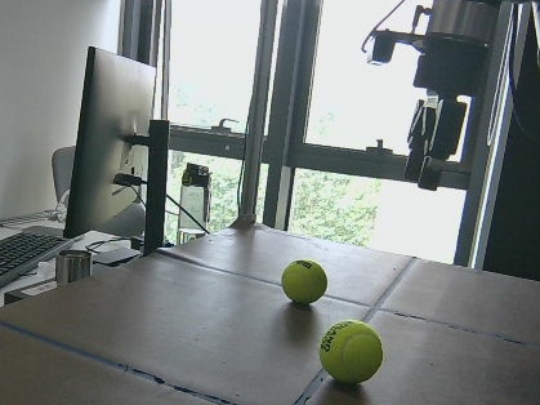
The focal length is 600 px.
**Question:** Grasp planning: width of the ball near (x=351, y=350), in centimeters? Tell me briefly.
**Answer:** A grasp on the ball near (x=351, y=350) requires a jaw opening of about 6.3 centimeters.

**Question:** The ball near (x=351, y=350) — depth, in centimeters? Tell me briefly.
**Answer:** The estimated depth of the ball near (x=351, y=350) from the camera is 62.6 centimeters.

